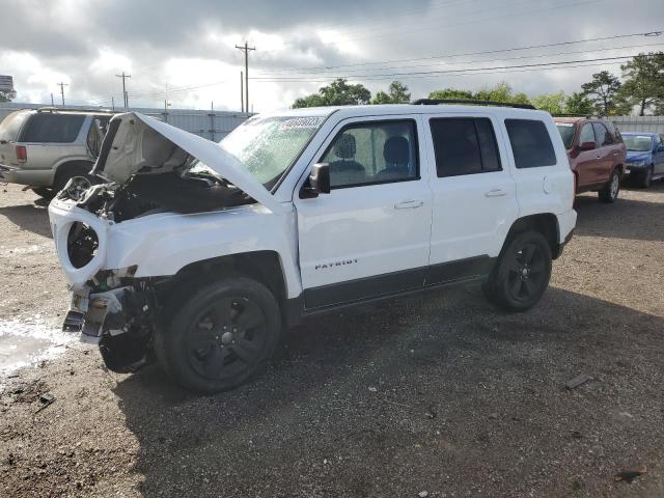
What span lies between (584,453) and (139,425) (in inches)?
106

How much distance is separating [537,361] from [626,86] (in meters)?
73.5

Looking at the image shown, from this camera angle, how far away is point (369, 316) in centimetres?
526

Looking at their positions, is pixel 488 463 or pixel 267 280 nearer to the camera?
pixel 488 463

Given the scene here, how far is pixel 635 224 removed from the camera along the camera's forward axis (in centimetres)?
1045

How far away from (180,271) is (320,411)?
51.4 inches

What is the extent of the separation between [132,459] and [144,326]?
802 millimetres

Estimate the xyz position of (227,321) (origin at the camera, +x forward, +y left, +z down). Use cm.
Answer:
(370, 71, 49)

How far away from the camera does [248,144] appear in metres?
4.43

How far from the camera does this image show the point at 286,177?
383 cm

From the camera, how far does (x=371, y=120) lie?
4199 mm

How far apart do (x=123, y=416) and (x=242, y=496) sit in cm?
117

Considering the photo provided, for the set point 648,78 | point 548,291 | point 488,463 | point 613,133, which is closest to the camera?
point 488,463

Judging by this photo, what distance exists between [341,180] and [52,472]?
2.59 metres

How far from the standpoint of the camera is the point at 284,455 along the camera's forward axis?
3.09 meters

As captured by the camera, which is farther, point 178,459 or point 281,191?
point 281,191

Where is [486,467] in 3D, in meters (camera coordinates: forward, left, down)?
(3.00, -0.86, 1.22)

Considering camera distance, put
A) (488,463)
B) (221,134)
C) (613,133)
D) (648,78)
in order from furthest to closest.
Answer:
1. (648,78)
2. (221,134)
3. (613,133)
4. (488,463)

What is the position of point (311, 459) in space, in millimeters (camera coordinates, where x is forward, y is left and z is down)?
(3059, 115, 1192)

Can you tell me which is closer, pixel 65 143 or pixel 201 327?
pixel 201 327

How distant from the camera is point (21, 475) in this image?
2906 mm

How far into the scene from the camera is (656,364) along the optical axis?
4316 mm

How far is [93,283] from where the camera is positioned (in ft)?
11.1
